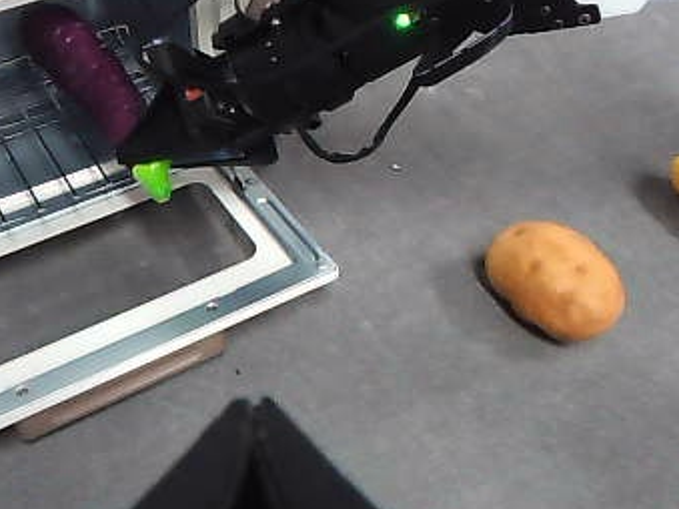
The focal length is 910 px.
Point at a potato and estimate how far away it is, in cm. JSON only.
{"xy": [545, 269], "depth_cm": 55.8}
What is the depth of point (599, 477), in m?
0.519
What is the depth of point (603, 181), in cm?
68.6
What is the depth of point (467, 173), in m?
0.696
